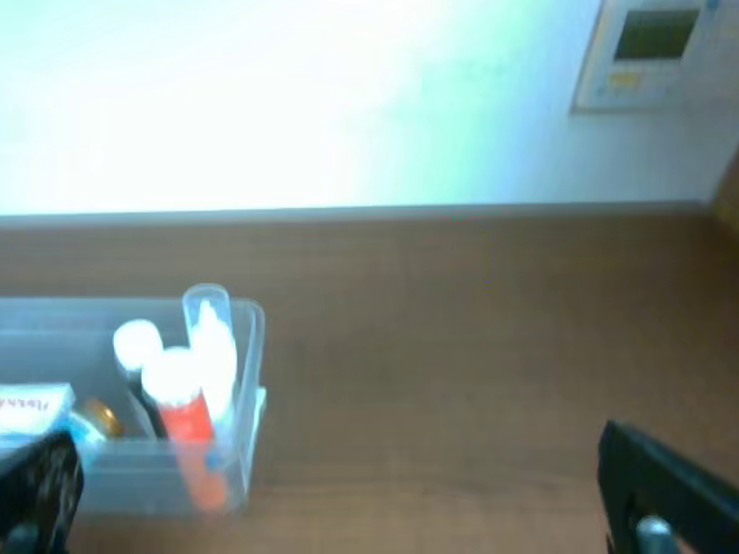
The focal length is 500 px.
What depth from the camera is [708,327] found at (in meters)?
0.541

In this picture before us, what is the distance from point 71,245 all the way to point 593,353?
611mm

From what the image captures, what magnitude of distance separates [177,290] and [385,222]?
284 millimetres

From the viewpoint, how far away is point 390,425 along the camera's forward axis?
0.420 meters

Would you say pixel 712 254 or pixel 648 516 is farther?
pixel 712 254

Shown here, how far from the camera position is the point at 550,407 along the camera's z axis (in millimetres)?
446

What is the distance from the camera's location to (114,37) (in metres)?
0.530

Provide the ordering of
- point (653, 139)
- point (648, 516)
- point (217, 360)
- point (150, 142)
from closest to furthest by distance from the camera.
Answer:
point (648, 516) → point (217, 360) → point (150, 142) → point (653, 139)

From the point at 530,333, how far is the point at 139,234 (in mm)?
485

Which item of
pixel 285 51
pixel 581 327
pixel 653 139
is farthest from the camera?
pixel 653 139

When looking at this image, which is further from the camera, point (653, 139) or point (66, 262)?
point (653, 139)

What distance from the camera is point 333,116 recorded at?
24.30 inches

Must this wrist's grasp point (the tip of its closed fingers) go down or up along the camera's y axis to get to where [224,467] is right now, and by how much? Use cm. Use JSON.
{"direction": "down", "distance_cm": 8.6}

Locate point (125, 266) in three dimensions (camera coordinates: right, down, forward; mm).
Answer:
(-292, -12, 570)

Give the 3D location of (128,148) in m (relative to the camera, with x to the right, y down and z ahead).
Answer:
(-0.309, -0.165, 0.610)

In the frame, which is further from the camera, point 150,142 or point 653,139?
point 653,139

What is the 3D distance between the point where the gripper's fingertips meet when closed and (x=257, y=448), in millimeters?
327

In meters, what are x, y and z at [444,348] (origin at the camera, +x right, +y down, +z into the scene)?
(0.071, 0.069, 0.496)

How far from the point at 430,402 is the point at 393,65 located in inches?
15.22

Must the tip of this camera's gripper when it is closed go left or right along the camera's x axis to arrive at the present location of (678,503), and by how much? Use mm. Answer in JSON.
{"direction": "right", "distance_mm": 54}

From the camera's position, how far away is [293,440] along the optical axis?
40.2 cm

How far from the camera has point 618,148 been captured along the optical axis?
690 millimetres

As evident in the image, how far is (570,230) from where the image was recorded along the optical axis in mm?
679

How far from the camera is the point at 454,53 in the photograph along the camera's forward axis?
1.925 ft

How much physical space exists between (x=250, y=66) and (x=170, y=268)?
254 millimetres

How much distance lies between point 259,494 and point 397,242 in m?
0.362

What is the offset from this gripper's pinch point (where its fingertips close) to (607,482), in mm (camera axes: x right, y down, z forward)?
(53, 3, 1)
